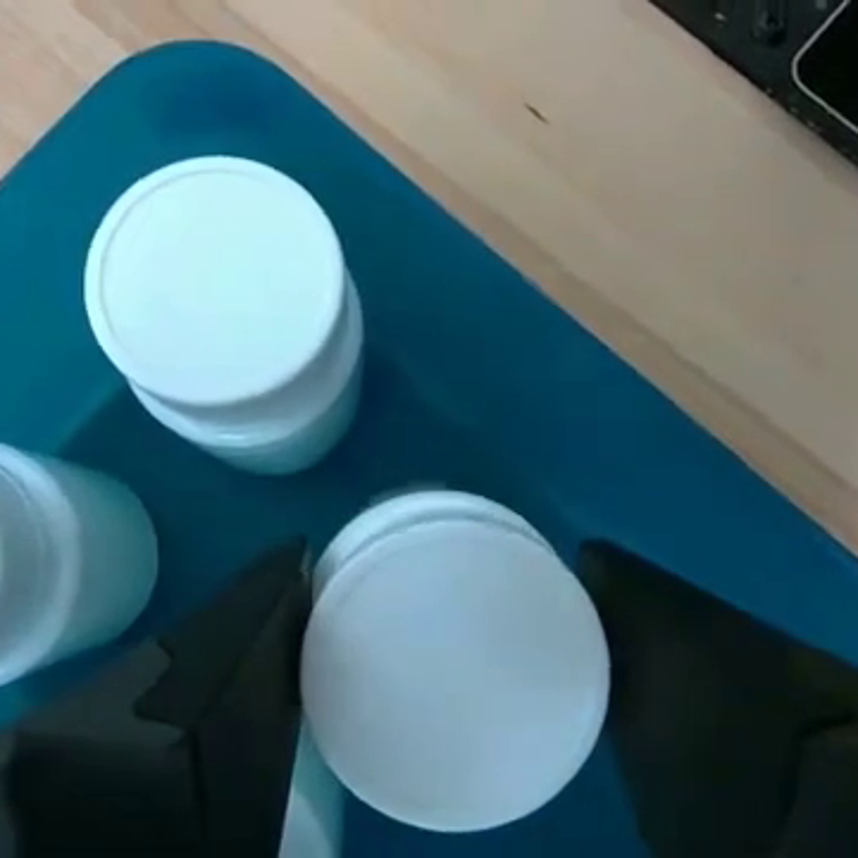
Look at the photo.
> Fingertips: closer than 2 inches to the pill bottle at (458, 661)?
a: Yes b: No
a
